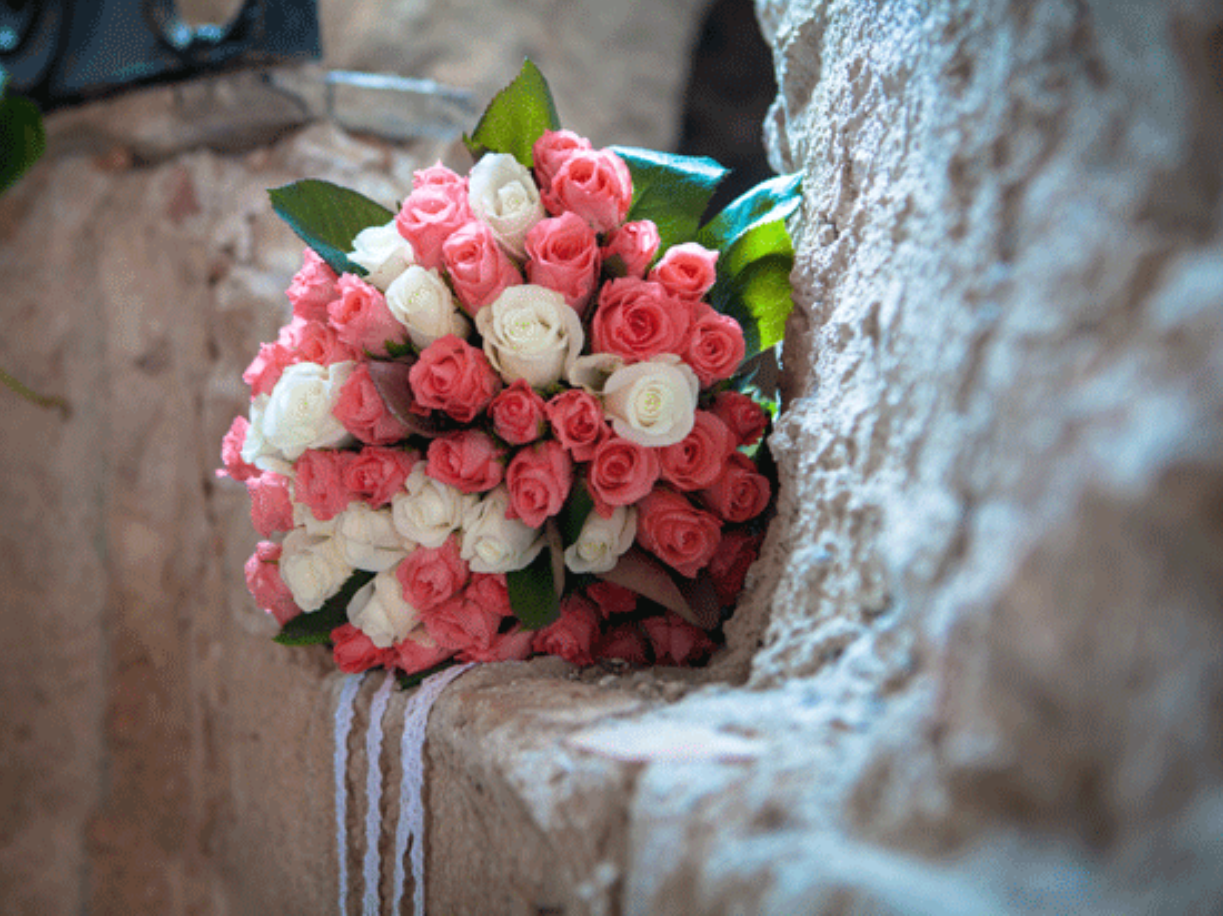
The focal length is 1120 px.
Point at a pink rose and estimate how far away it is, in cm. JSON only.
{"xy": [563, 259], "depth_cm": 44.7}
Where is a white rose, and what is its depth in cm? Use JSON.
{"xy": [530, 334], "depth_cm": 43.7}
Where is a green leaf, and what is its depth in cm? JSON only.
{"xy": [327, 218], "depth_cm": 51.8}
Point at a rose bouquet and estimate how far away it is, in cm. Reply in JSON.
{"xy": [519, 405], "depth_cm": 44.0}
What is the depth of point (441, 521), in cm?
45.7
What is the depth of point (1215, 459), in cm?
24.5
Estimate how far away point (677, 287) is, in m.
0.459
